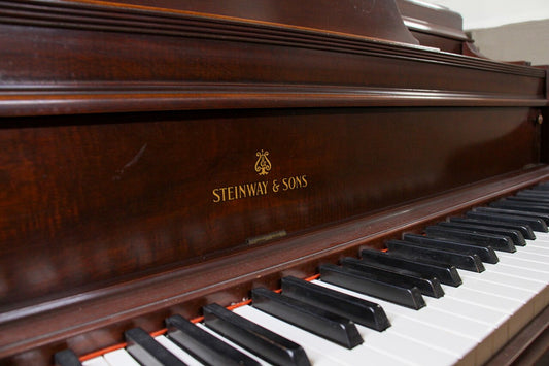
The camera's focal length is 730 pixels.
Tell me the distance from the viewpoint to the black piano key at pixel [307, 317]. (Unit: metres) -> 0.495
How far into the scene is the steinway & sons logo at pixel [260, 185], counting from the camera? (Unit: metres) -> 0.582
